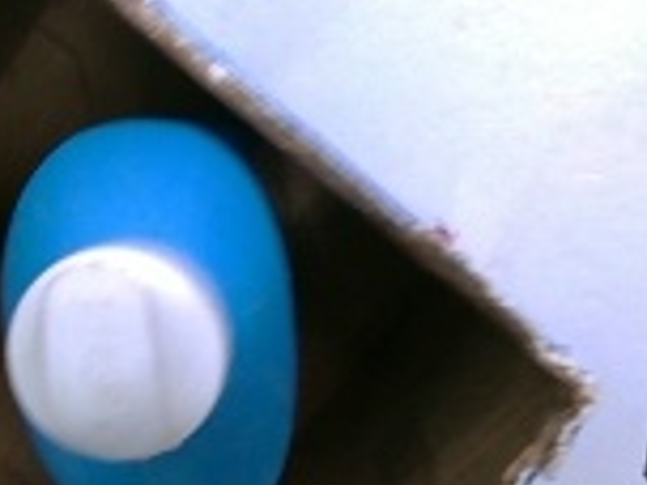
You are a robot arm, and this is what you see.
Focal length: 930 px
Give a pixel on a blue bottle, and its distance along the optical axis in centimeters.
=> (155, 363), 13 cm
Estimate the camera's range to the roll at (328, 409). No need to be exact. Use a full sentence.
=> I can't spot any roll.
